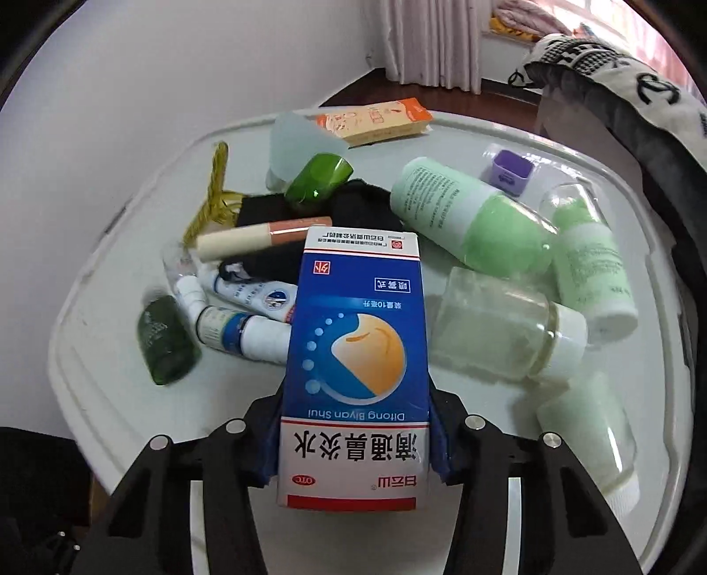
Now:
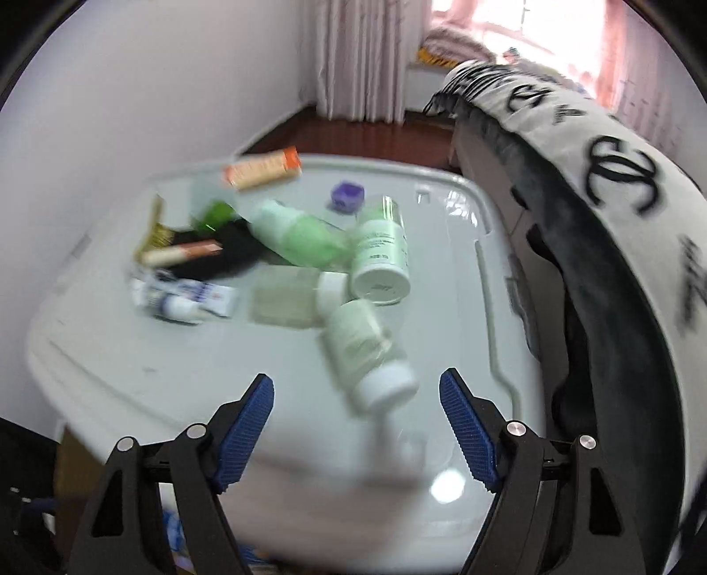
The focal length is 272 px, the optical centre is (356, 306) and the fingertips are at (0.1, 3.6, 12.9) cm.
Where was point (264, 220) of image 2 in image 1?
[421, 191]
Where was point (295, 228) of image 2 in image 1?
[486, 213]
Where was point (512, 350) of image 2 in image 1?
[683, 417]
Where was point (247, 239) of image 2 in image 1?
[383, 218]
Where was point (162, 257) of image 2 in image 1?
[234, 243]
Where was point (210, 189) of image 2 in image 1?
[307, 140]
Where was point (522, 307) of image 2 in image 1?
[690, 355]
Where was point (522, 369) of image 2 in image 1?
[686, 439]
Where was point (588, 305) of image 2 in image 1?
out of view
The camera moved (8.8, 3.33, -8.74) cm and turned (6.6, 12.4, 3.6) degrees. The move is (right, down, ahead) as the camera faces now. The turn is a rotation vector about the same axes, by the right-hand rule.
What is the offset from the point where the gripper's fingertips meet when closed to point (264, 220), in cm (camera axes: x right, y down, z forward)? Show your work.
In image 1: (421, 191)
Lens distortion: too large to triangulate
Estimated depth ≈ 23.5 cm
Right of the camera ≈ -8.5 cm
Down from the camera ≈ -8.0 cm
Offset = (right, down, depth) − fingertips = (-8.5, -8.0, 23.5) − (0.1, 3.6, 12.9) = (-8.6, -11.6, 10.6) cm
Between the fingers? no
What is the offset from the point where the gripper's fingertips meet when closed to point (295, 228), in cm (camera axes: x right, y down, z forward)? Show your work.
In image 1: (486, 213)
Lens distortion: too large to triangulate
Estimated depth ≈ 22.4 cm
Right of the camera ≈ -5.2 cm
Down from the camera ≈ -6.8 cm
Offset = (right, down, depth) − fingertips = (-5.2, -6.8, 22.4) − (0.1, 3.6, 12.9) = (-5.3, -10.4, 9.5) cm
Between the fingers? no
